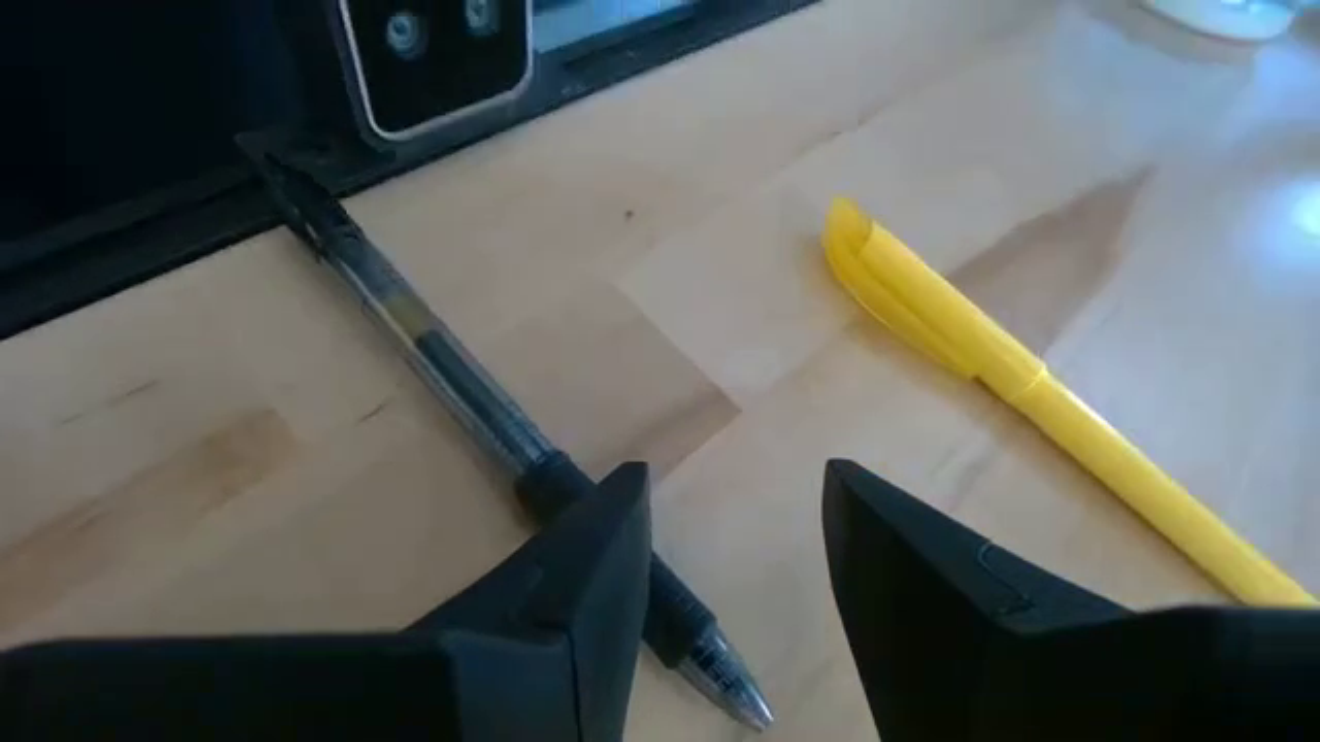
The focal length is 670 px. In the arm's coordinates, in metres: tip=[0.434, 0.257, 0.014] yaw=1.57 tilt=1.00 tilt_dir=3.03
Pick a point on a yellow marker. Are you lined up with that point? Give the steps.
Yellow marker: at (900, 289)
Spot straight below the gripper: (715, 523)
Offset right in the picture ≈ 0.044 m
Offset up in the picture ≈ 0.058 m
Picture right, in the arm's axes = (cos(yaw), sin(yaw)) = (cos(1.57), sin(1.57)) = (0.001, 1.000)
Picture up, in the arm's axes = (-sin(yaw), cos(yaw)) = (-1.000, 0.001)
Move = offset right × picture right + offset up × picture up = 0.044 × (0.001, 1.000) + 0.058 × (-1.000, 0.001) = (-0.058, 0.044) m
Target = tip + move = (0.434, 0.257) + (-0.058, 0.044) = (0.376, 0.301) m
Distance to move = √((-0.058)² + 0.044²) = 0.073 m
Lined up (within 0.02 m)? 0.073 ≥ 0.02, so no
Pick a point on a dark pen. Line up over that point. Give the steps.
Dark pen: at (685, 637)
Spot straight below the gripper: (715, 523)
Offset right in the picture ≈ -0.006 m
Offset up in the picture ≈ -0.021 m
Picture right, in the arm's axes = (cos(yaw), sin(yaw)) = (cos(1.57), sin(1.57)) = (0.001, 1.000)
Picture up, in the arm's axes = (-sin(yaw), cos(yaw)) = (-1.000, 0.001)
Move = offset right × picture right + offset up × picture up = -0.006 × (0.001, 1.000) + (-0.021) × (-1.000, 0.001) = (0.021, -0.006) m
Target = tip + move = (0.434, 0.257) + (0.021, -0.006) = (0.455, 0.251) m
Distance to move = √(0.021² + (-0.006)²) = 0.022 m
Lined up before the move (within 0.02 m)? 0.022 ≥ 0.02, so no
